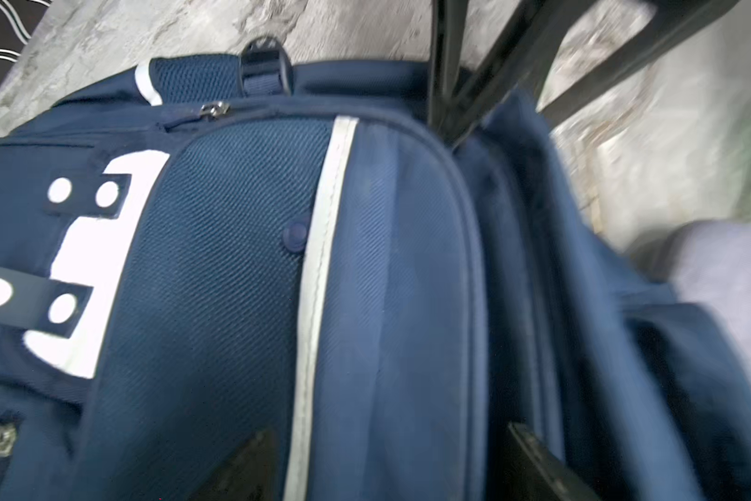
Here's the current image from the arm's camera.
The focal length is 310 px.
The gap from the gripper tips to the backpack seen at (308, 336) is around 4 centimeters.
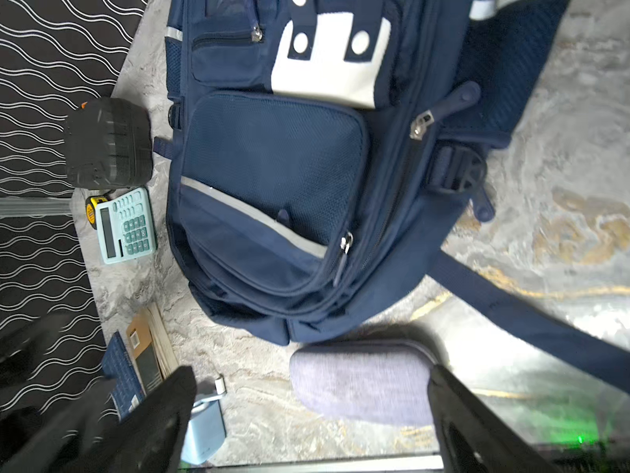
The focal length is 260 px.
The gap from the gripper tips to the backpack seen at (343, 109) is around 17 centimeters.
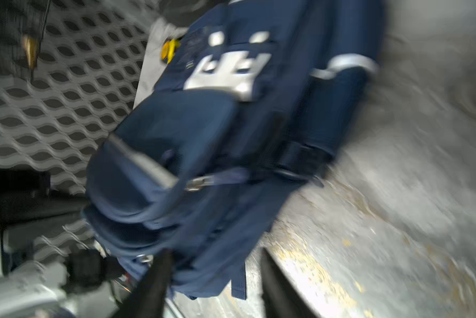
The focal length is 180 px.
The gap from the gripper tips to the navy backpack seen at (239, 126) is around 11 centimeters.
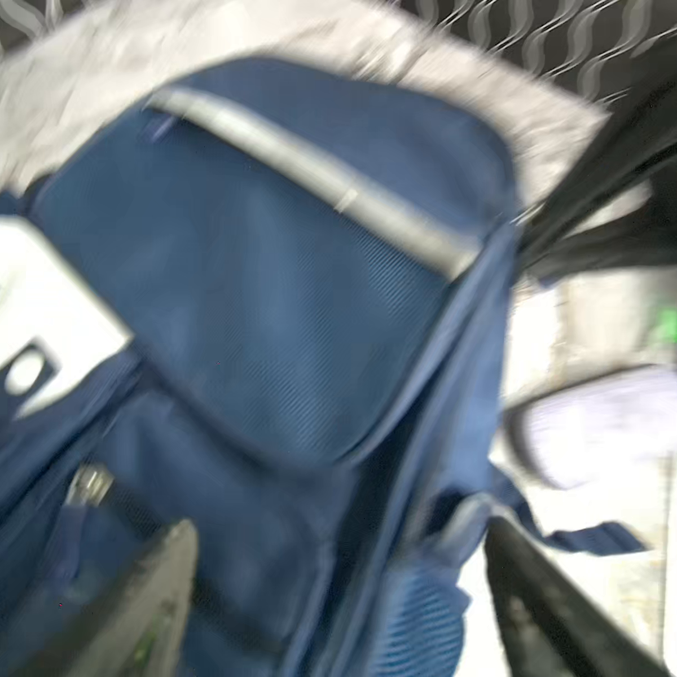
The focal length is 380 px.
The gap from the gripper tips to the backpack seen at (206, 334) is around 11 centimeters.
